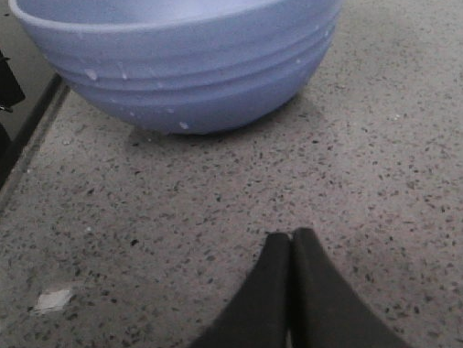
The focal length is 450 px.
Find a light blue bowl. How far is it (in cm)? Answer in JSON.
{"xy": [186, 27], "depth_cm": 14.9}
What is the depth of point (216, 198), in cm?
18.6
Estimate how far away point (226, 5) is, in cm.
27.8
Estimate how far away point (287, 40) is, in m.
0.170
